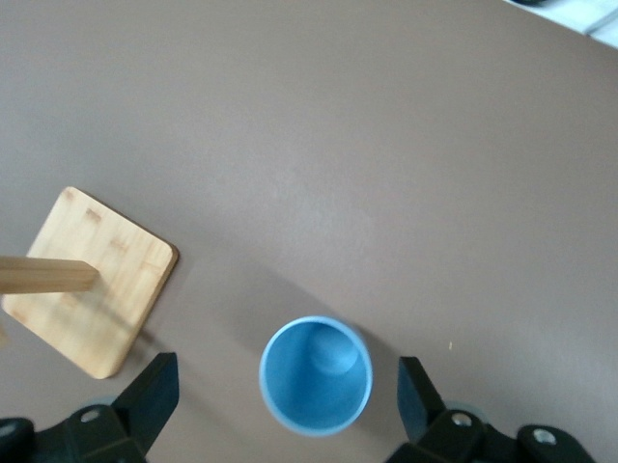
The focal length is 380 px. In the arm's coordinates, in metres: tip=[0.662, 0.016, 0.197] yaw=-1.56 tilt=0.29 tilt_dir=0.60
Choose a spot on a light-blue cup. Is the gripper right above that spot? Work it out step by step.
Light-blue cup: pixel (316, 373)
Going straight down, the gripper lands at: (336, 331)
Offset right in the image ≈ -0.020 m
Offset up in the image ≈ -0.039 m
Image right, in the arm's axes = (cos(yaw), sin(yaw)) = (cos(-1.56), sin(-1.56)) = (0.011, -1.000)
Image up, in the arm's axes = (-sin(yaw), cos(yaw)) = (1.000, 0.011)
Move = offset right · image right + offset up · image up = -0.020 · (0.011, -1.000) + (-0.039) · (1.000, 0.011) = (-0.039, 0.020) m
Target = tip + move = (0.662, 0.016) + (-0.039, 0.020) = (0.623, 0.036) m
Length of the move = √((-0.039)² + 0.020²) = 0.044 m
Lined up (within 0.02 m)? 0.044 ≥ 0.02, so no
